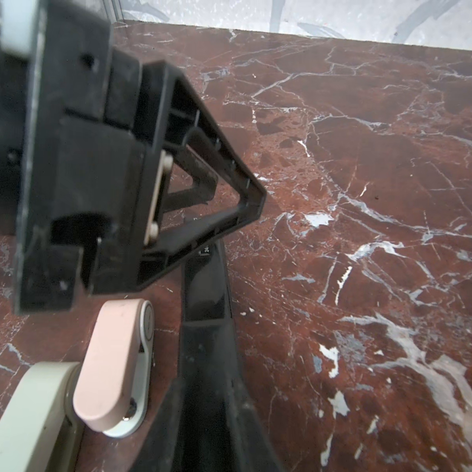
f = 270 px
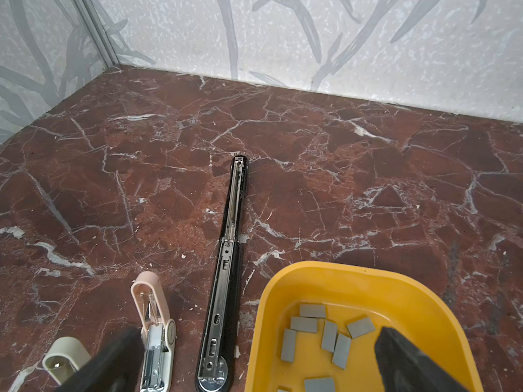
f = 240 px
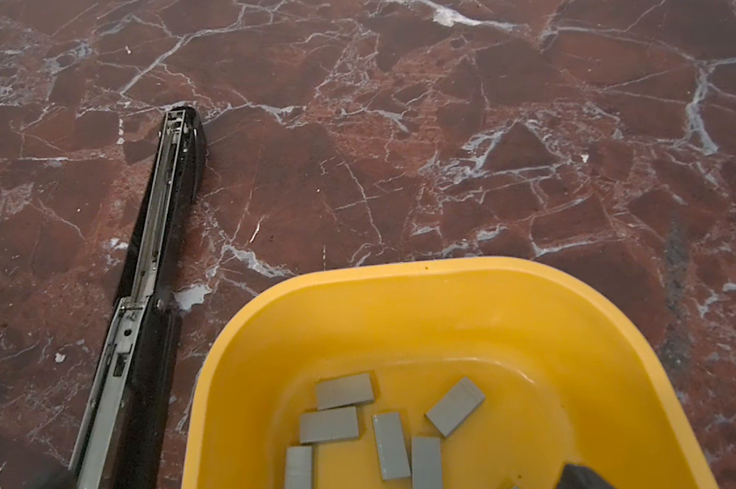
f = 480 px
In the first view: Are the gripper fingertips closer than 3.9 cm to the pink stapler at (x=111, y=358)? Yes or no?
No.
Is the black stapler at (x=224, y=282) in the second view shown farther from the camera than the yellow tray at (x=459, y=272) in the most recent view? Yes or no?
Yes.
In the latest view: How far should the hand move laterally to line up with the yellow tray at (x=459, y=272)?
Right: 6.2 cm.
